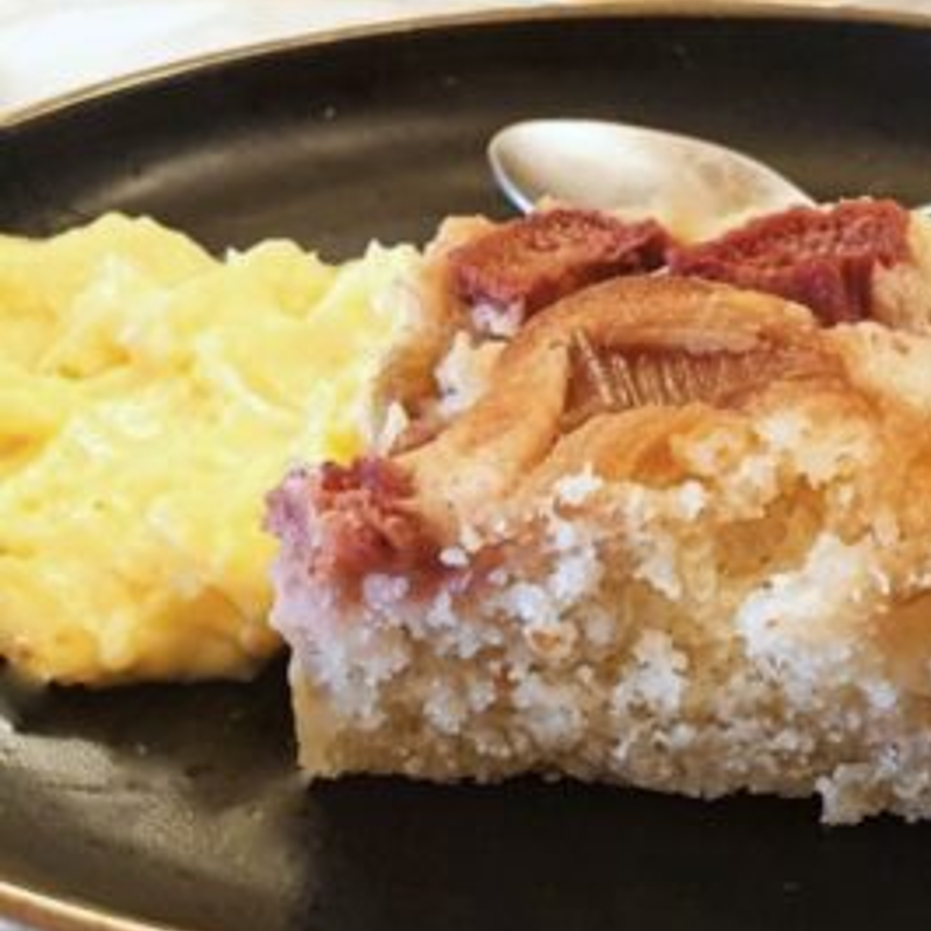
how far is the baked rhubarb piece at pixel column 754, row 523 from the spoon bowl at pixel column 635, row 173 in real life
In centimetres, please. Return JSON.
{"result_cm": 9.7}

Between the baked rhubarb piece at pixel column 754, row 523 and the spoon bowl at pixel column 635, row 173, what's closest to the camera? Return JSON.
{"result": "baked rhubarb piece"}

From the viewpoint of this shot, is the point at column 600, row 827 under 60 centimetres away? Return JSON.
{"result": true}

Taking depth into account, what's the distance between the point at column 575, row 785 and the point at column 600, row 827 in centimetres? Return JSON.
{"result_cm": 0.7}

